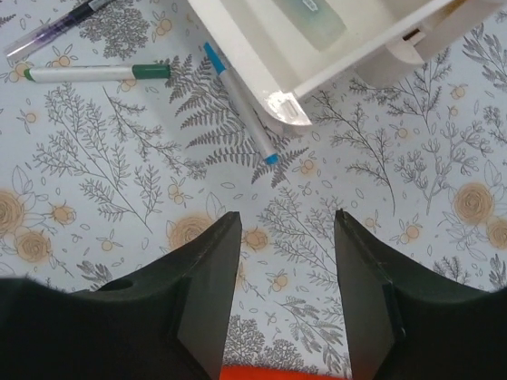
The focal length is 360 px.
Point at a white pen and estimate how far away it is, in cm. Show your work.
Position in the image: (248, 117)
Endpoints: (206, 42), (275, 163)
Size in the image = √((275 - 206)² + (163 - 42)²) = 139 px
Real size ≈ 12.4 cm
Distance from the camera = focal length × real size / size in the image = 360 × 12.4 / 139 = 32.1 cm
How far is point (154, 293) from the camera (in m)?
0.065
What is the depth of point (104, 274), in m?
0.317
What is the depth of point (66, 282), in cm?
31.5
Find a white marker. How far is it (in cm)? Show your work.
Position in the image: (97, 73)
Endpoints: (25, 75), (170, 71)
Size in the image = √((170 - 25)² + (75 - 71)²) = 145 px
Real size ≈ 12.3 cm
Distance from the camera = focal length × real size / size in the image = 360 × 12.3 / 145 = 30.5 cm
